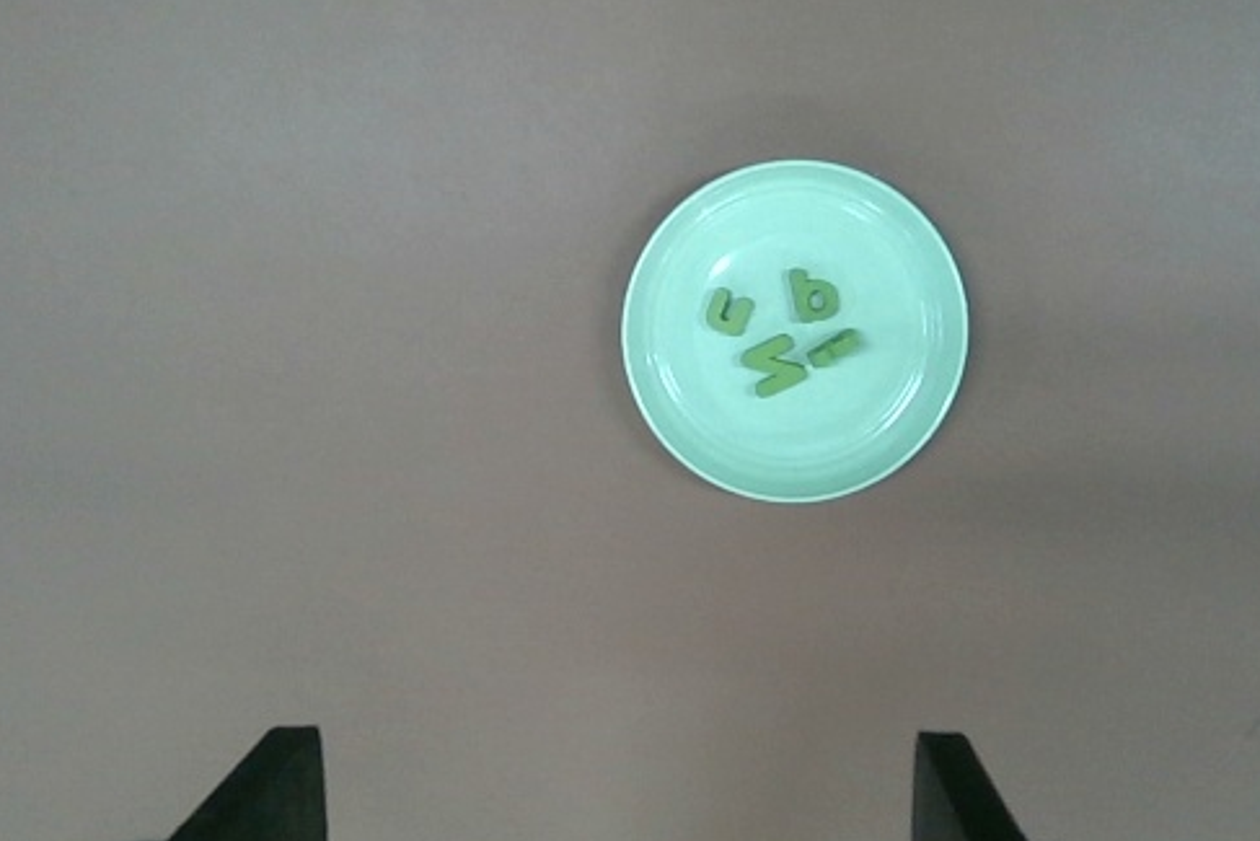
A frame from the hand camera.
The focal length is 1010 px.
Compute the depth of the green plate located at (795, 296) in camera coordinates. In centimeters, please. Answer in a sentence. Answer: The green plate located at (795, 296) appears at a camera distance of 59.8 centimeters.
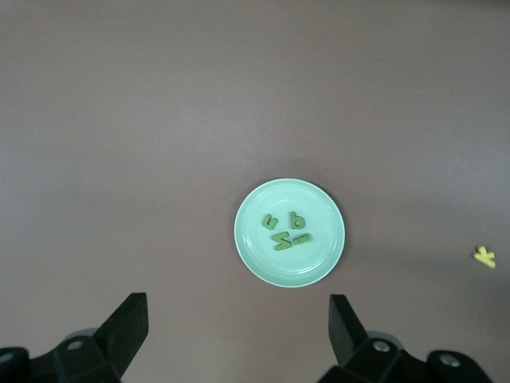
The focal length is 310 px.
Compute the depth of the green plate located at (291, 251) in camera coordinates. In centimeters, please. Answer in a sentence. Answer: The green plate located at (291, 251) appears at a camera distance of 57.9 centimeters.
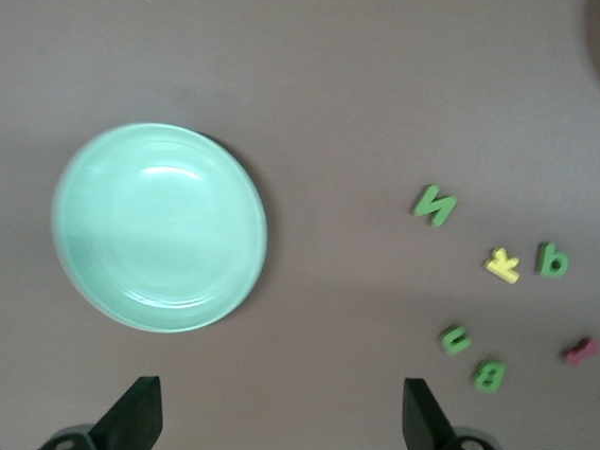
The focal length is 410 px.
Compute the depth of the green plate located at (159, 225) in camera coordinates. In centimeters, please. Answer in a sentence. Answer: The green plate located at (159, 225) appears at a camera distance of 40.3 centimeters.
